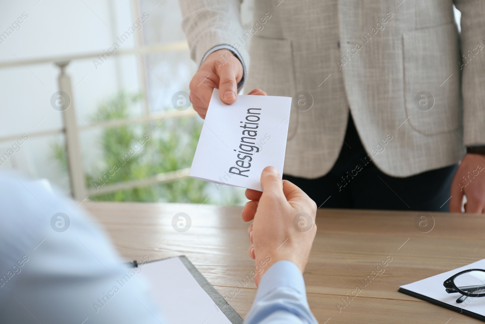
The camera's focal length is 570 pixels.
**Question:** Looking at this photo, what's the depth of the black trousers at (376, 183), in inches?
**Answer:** ~49.8 in.

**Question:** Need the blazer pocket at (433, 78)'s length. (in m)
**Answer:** ~0.231 m.

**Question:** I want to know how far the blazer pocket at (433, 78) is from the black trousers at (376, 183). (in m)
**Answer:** ~0.259 m.

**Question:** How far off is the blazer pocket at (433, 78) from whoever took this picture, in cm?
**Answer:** ~123.7 cm.

